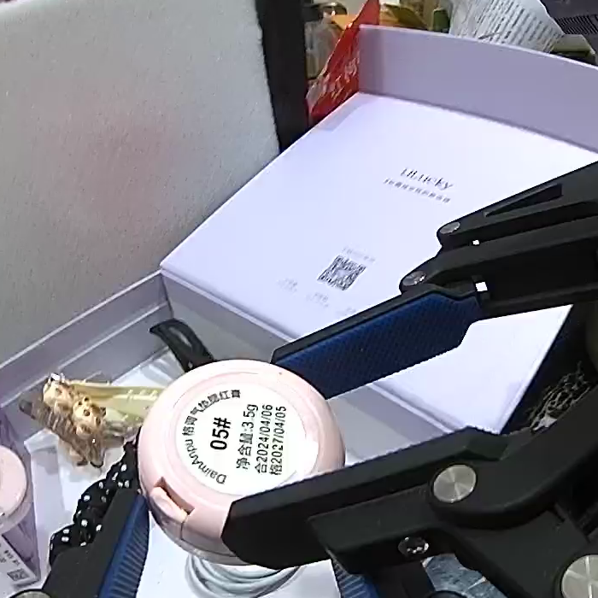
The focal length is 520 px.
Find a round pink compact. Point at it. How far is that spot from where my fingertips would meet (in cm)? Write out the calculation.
Where the fingertips would meet: pixel (233, 506), depth ≈ 13.1 cm
Round pink compact: pixel (233, 430), depth ≈ 11.7 cm
Forward = object depth − fingertip depth = 11.7 − 13.1 = -1.4 cm
Right of the fingertips ≈ 0.0 cm
Down from the fingertips ≈ -2.1 cm
Distance = √(forward² + right² + down²) = √((-1.4)² + 0.0² + (-2.1)²) = 2.5 cm
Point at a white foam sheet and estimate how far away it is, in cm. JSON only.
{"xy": [20, 160], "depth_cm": 26.3}
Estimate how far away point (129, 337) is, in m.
0.32
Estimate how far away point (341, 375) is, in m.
0.14
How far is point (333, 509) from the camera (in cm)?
8.6
